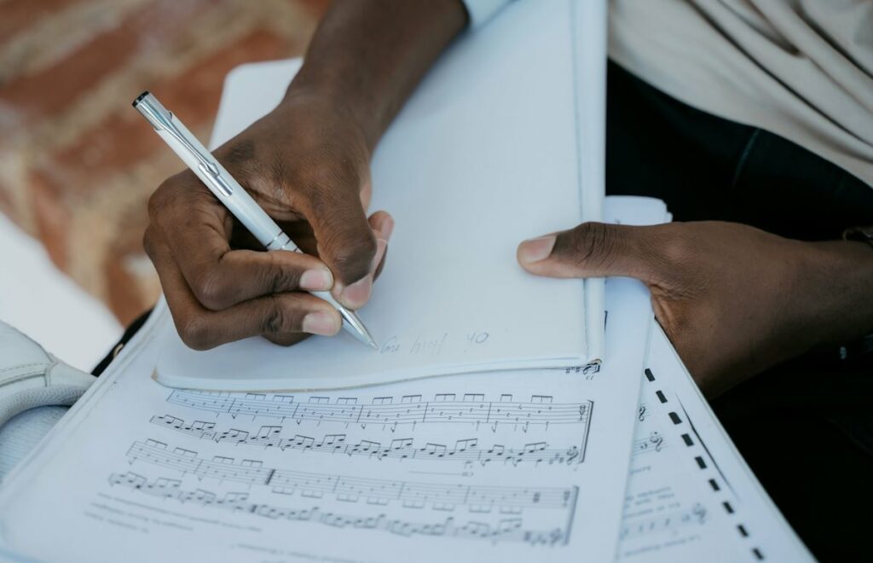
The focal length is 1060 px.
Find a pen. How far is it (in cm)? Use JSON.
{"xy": [233, 195], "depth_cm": 43.3}
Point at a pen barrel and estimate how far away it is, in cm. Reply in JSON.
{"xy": [227, 188], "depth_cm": 43.3}
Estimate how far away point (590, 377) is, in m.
0.414
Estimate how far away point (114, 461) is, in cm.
41.8
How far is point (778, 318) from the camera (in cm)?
45.6
